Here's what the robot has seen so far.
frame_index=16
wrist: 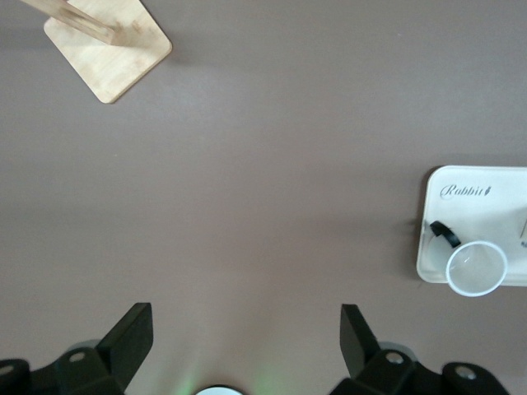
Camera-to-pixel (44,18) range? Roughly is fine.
approx. 54 cm
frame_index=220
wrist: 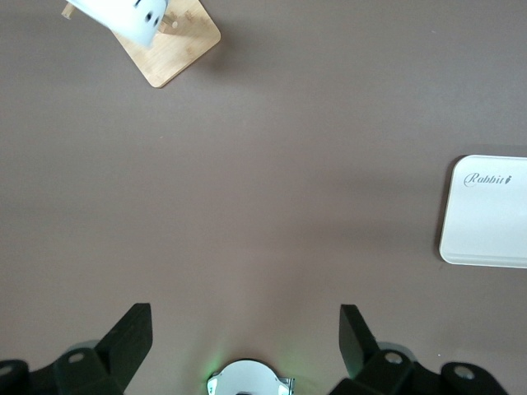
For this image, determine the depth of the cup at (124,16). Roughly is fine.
approx. 32 cm
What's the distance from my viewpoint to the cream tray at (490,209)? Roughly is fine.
approx. 62 cm
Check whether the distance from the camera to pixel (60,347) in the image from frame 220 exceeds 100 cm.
no
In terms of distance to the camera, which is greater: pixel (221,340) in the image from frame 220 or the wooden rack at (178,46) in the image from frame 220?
pixel (221,340) in the image from frame 220
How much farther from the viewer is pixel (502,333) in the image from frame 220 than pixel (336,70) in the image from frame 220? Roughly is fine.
approx. 10 cm
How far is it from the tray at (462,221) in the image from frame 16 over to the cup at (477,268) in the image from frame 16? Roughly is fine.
approx. 9 cm
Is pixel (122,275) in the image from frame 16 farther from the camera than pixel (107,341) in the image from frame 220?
yes
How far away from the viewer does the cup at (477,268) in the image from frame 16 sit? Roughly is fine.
approx. 58 cm
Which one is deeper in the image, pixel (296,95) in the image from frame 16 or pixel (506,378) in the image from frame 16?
pixel (506,378) in the image from frame 16
